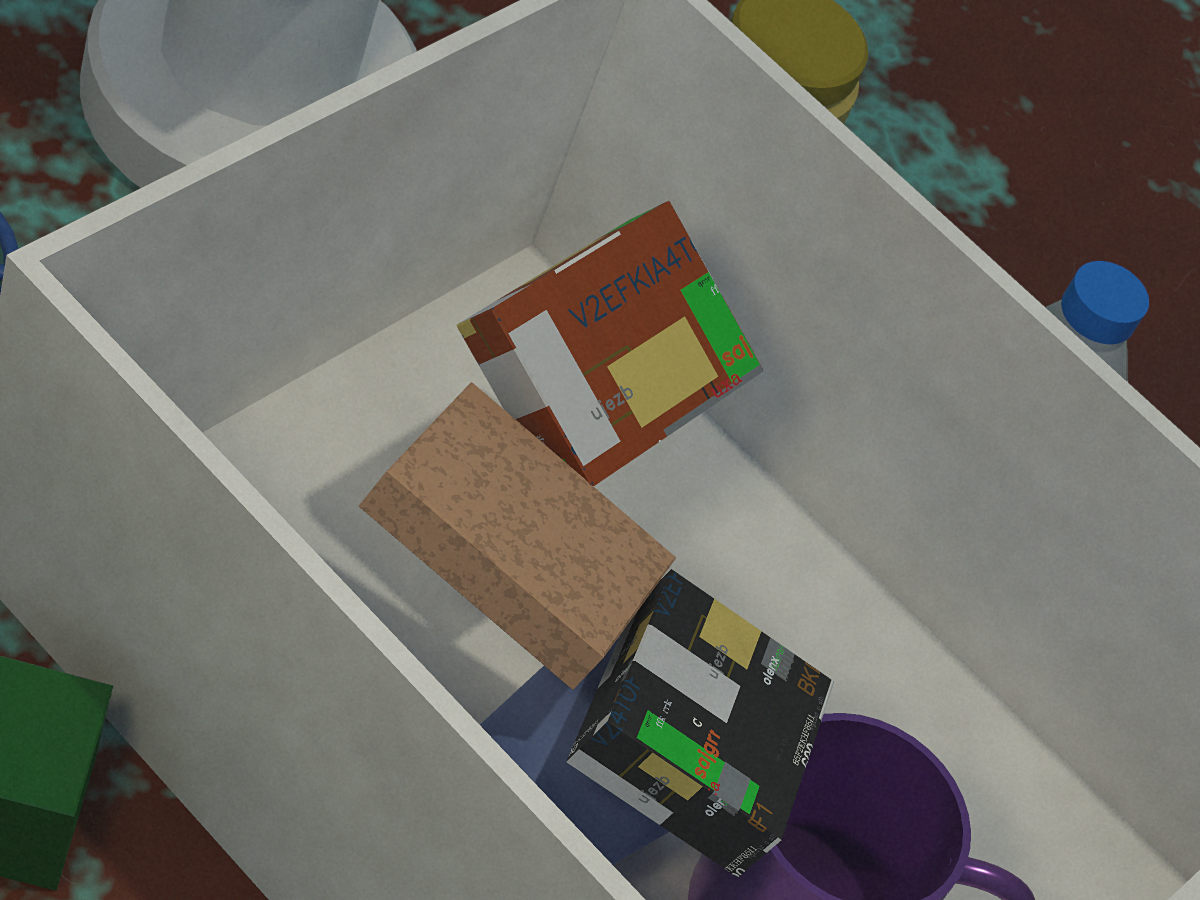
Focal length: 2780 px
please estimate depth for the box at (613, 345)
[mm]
978

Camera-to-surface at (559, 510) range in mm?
945

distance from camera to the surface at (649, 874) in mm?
1012

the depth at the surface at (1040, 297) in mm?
1252

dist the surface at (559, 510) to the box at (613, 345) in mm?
69

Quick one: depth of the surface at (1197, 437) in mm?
1225

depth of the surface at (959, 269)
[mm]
1013

